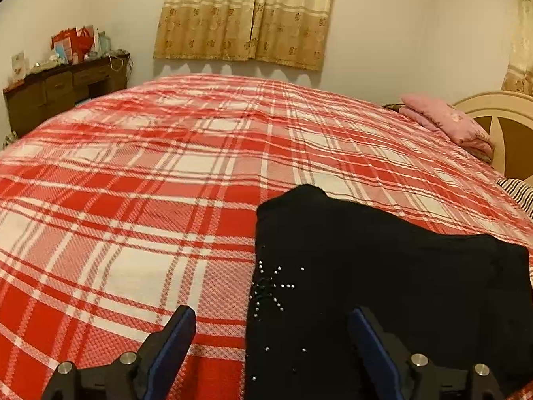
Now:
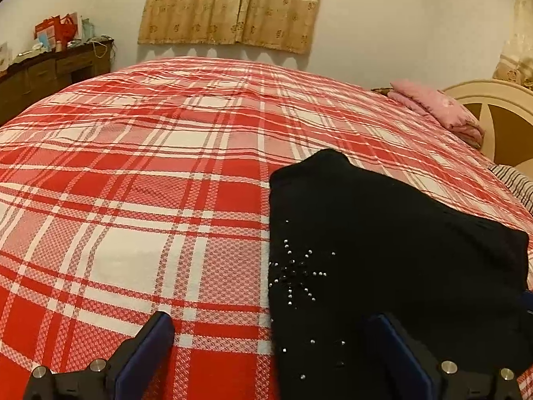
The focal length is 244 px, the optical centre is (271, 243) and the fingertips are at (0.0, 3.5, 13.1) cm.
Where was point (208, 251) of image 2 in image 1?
[208, 272]
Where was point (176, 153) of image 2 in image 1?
[185, 178]
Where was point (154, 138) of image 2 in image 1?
[165, 162]
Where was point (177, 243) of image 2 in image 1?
[181, 264]
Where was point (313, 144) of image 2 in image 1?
[314, 168]
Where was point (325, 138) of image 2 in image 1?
[328, 161]
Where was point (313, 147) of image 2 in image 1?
[314, 171]
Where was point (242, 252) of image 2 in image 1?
[236, 273]
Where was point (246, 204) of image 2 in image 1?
[244, 230]
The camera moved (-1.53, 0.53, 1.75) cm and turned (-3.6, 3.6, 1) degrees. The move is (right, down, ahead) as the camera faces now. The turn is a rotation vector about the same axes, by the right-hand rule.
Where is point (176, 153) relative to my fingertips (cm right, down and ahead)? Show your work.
In image 1: (185, 178)
Lens distortion: too large to triangulate
Depth ≈ 20.5 cm
Right of the camera ≈ -8.9 cm
Down from the camera ≈ -8.4 cm
Offset = (right, down, depth) − fingertips = (-8.9, -8.4, 20.5) − (0.0, 3.5, 13.1) = (-8.9, -11.9, 7.4) cm
Between the fingers? no
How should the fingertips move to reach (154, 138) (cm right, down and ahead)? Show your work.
In image 1: (165, 162)
Lens distortion: too large to triangulate
Depth ≈ 22.2 cm
Right of the camera ≈ -12.6 cm
Down from the camera ≈ -11.3 cm
Offset = (right, down, depth) − fingertips = (-12.6, -11.3, 22.2) − (0.0, 3.5, 13.1) = (-12.6, -14.8, 9.1) cm
Between the fingers? no
